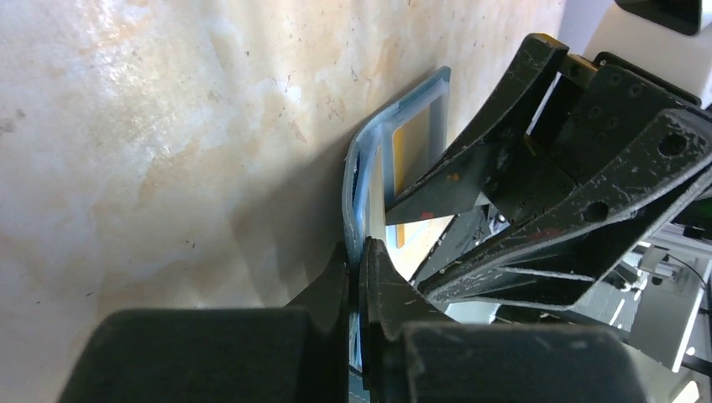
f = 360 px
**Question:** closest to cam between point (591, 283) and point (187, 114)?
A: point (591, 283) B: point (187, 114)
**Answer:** B

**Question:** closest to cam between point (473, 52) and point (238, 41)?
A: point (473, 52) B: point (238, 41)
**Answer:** B

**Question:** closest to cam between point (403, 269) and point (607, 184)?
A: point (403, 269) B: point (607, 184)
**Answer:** B

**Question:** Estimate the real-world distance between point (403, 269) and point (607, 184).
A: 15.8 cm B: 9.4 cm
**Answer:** A

